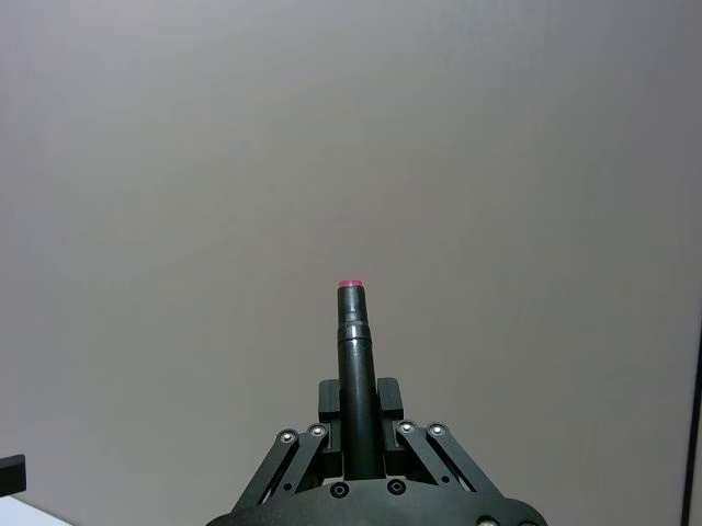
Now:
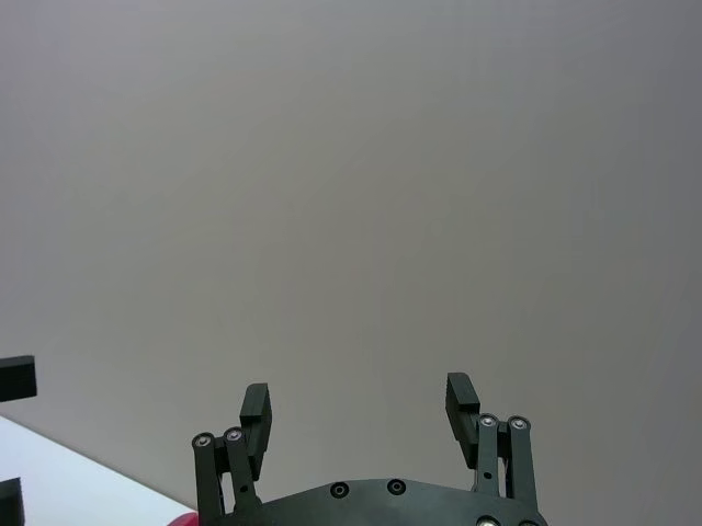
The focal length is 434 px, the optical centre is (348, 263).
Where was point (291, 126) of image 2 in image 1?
[256, 219]
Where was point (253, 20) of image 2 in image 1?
[223, 125]
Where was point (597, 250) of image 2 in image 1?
[513, 342]
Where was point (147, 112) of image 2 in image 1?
[125, 197]
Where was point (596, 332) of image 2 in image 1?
[514, 411]
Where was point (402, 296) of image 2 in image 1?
hidden
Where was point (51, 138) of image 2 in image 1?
[31, 213]
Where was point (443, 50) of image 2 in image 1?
[385, 166]
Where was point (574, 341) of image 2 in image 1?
[497, 418]
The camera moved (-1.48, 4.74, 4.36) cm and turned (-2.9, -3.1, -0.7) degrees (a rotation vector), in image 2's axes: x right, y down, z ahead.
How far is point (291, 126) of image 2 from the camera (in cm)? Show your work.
Match in image 1: (256, 219)
Lens distortion: small
Without the rotation = (256, 219) rotated by (2.9, 3.1, 0.7) degrees = (280, 196)
Shift in y = 196 - 126 = 70 px
Pixels from centre = 196 - 263 = -67 px
Depth = (focal length * move down - pixels from centre * move ahead) / shift = (434 * 4.74 - (-67) * 4.36) / 70 = (2057.16 - (-292.12)) / 70 = 2349.28 / 70 = 33.6 cm
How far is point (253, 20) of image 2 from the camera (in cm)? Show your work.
Match in image 1: (223, 125)
Lens distortion: small
Without the rotation = (223, 125) rotated by (2.9, 3.1, 0.7) degrees = (248, 101)
Shift in y = 101 - 20 = 81 px
Pixels from centre = 101 - 263 = -162 px
Depth = (focal length * move down - pixels from centre * move ahead) / shift = (434 * 4.74 - (-162) * 4.36) / 81 = (2057.16 - (-706.32)) / 81 = 2763.48 / 81 = 34.1 cm
